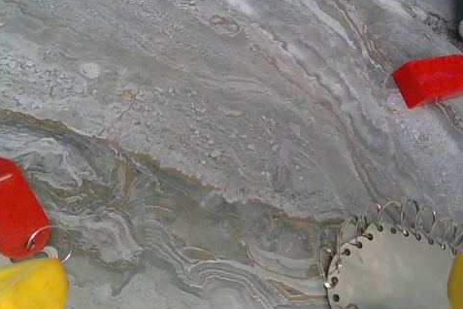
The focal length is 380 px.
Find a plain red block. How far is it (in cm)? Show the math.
Pixel: (434, 80)
Edge pixels: (430, 57), (440, 100)
Size in the image = √((440 − 430)² + (100 − 57)²) = 44 px
Physical size ≈ 3.4 cm
Distance = focal length × physical size / size in the image = 380 × 3.4 / 44 = 29.4 cm
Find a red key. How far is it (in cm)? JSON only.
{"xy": [5, 207], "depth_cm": 16.2}
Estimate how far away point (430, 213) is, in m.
0.259
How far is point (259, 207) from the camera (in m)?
0.214
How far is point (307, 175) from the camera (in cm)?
23.4
